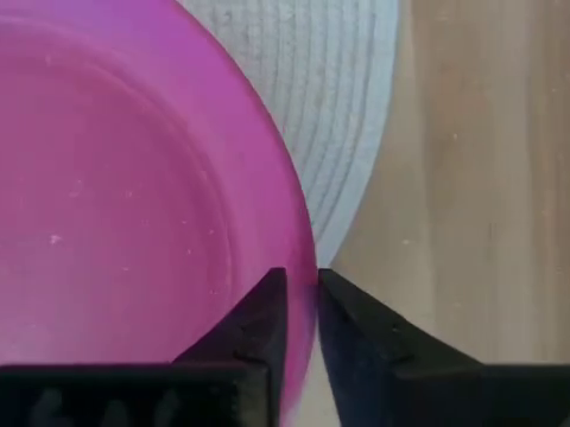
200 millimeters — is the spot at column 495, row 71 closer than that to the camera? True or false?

True

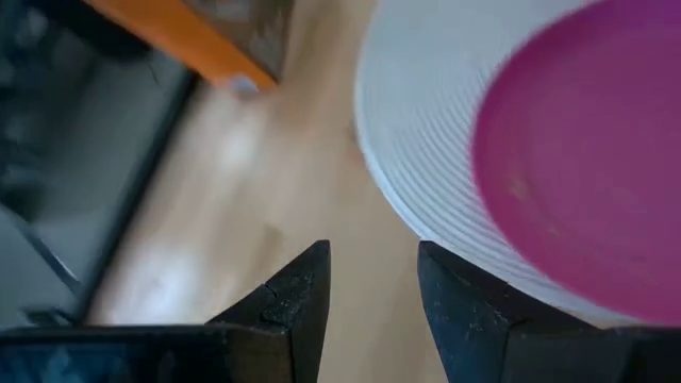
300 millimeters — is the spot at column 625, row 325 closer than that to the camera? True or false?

True

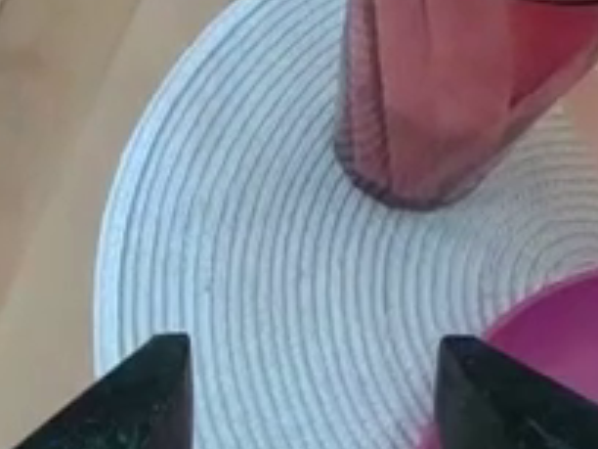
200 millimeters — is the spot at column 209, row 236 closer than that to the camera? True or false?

False

